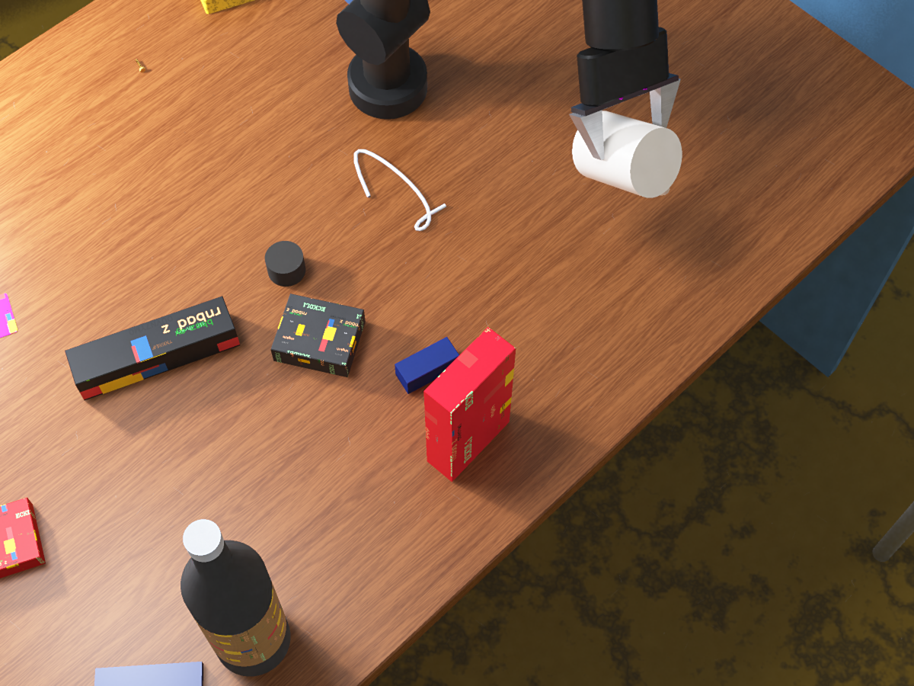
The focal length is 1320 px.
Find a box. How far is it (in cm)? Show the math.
Location: (151, 348)
Opposite edges: (72, 376), (232, 320)
Size in the image = sqrt((232 - 72)**2 + (376 - 320)**2) = 170 px
Actual size ~ 17.9 cm
Distance = focal length * actual size / size in the image = 1320 * 17.9 / 170 = 139.0 cm
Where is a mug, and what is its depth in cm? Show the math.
Location: (632, 156)
Opposite edges: (575, 135), (679, 170)
Size in the image = sqrt((679 - 575)**2 + (170 - 135)**2) = 110 px
Actual size ~ 11.5 cm
Distance = focal length * actual size / size in the image = 1320 * 11.5 / 110 = 138.0 cm
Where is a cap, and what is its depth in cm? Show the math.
Location: (285, 263)
Opposite edges: (280, 241), (289, 286)
Size in the image = sqrt((289 - 280)**2 + (286 - 241)**2) = 46 px
Actual size ~ 5.2 cm
Distance = focal length * actual size / size in the image = 1320 * 5.2 / 46 = 149.2 cm
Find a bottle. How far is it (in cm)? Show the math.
Location: (233, 601)
Opposite edges: (191, 613), (270, 581)
Size in the image = sqrt((270 - 191)**2 + (613 - 581)**2) = 85 px
Actual size ~ 7.3 cm
Distance = focal length * actual size / size in the image = 1320 * 7.3 / 85 = 113.4 cm
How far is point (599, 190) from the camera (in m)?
1.570
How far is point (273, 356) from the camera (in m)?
1.451
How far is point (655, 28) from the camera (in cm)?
131.2
